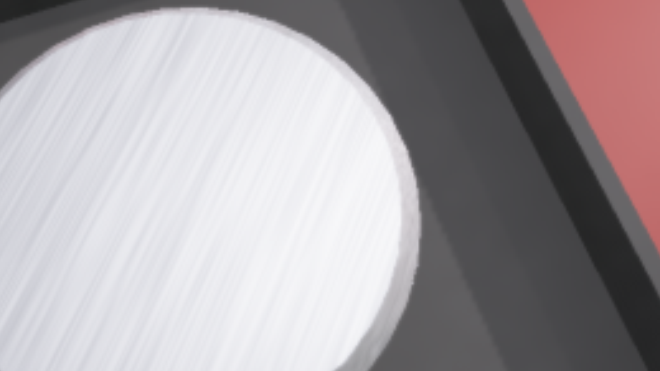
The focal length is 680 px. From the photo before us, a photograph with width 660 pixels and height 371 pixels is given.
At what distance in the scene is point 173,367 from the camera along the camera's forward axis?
0.108 meters

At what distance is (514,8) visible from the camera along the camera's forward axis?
0.154 m

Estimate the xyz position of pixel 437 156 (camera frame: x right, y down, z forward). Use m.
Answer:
(0.026, -0.007, 0.161)

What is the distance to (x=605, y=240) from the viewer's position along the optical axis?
0.476ft

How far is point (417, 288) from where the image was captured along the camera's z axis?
150 millimetres

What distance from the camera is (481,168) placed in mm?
160

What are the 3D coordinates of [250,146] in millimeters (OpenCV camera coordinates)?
(-14, -7, 122)

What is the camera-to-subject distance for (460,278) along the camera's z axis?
0.151 m

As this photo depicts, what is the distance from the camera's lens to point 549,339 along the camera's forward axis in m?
0.147

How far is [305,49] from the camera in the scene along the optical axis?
0.424 ft

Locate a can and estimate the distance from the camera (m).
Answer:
(178, 237), 0.116 m
